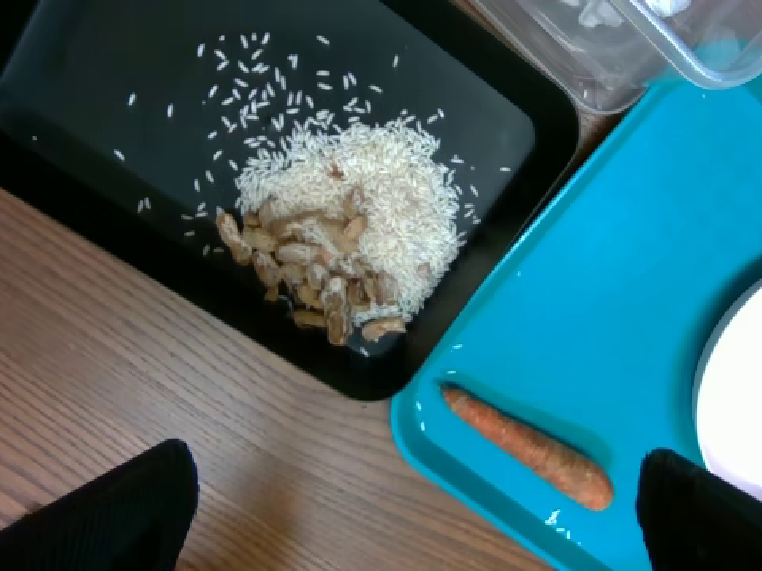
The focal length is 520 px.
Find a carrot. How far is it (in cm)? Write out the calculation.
Location: (556, 462)
Edges: (449, 387), (612, 500)
Apparent span = sqrt((612 - 449)^2 + (500 - 387)^2) = 198 px
Physical span: about 12.2 cm
Distance from the camera = focal length * physical span / apparent span = 520 * 12.2 / 198 = 32.0 cm
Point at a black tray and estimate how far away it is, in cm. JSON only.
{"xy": [24, 111], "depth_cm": 26.4}
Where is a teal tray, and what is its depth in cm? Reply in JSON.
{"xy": [729, 183], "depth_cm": 29.6}
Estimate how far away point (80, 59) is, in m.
0.260
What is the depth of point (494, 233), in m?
0.289
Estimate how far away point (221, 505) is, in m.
0.324
